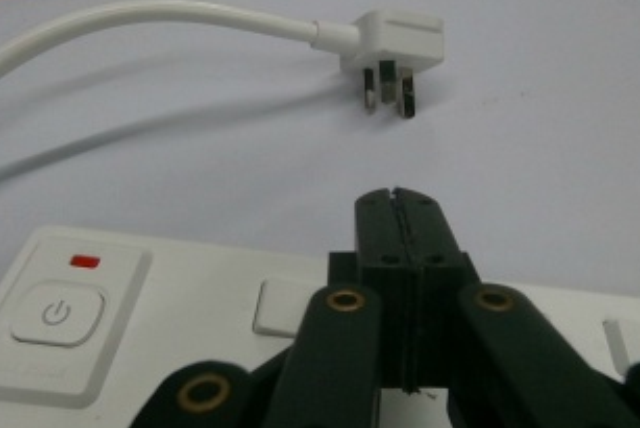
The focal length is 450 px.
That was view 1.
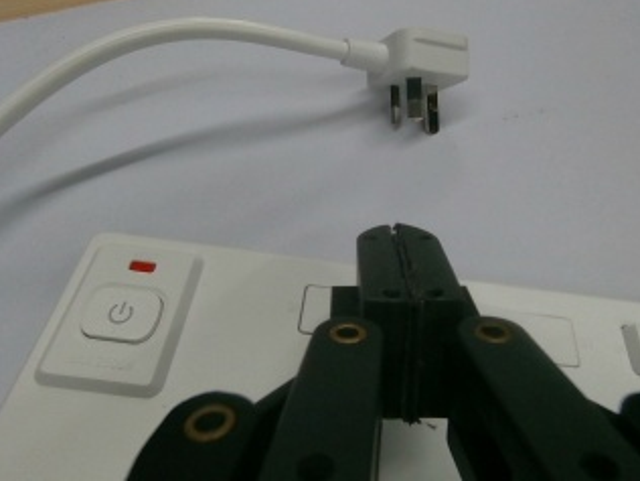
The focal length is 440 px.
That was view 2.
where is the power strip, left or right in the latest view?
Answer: left
